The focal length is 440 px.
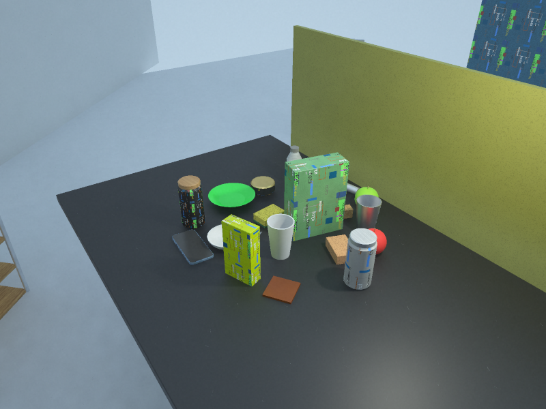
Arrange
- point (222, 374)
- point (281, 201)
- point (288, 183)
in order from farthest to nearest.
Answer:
point (281, 201), point (288, 183), point (222, 374)

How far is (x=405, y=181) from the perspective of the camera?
1.556 meters

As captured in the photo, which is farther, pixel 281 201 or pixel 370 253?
pixel 281 201

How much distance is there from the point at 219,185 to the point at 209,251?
1.133 feet

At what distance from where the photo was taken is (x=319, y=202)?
4.125ft

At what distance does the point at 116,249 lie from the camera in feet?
4.141

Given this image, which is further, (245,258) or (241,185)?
(241,185)

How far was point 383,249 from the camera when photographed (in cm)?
122.5

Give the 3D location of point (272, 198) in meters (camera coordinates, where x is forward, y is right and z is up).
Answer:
(1.501, -0.001, 0.022)

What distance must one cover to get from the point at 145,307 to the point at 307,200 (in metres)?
0.512

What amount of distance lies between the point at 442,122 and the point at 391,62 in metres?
0.267

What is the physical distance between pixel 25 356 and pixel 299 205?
1430 mm

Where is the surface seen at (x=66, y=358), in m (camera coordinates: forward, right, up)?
(1.846, -0.867, -0.646)

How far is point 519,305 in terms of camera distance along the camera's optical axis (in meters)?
1.078

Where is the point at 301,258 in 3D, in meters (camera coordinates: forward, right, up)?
(1.227, 0.079, -0.151)

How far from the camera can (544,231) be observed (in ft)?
3.930

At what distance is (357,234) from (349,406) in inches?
15.50

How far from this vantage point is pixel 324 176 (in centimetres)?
121.6

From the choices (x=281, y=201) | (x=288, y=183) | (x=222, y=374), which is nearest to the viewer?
(x=222, y=374)

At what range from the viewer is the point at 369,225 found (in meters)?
1.294

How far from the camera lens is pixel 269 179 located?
1538 mm

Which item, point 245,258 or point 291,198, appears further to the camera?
point 291,198

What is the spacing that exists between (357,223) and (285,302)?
369mm
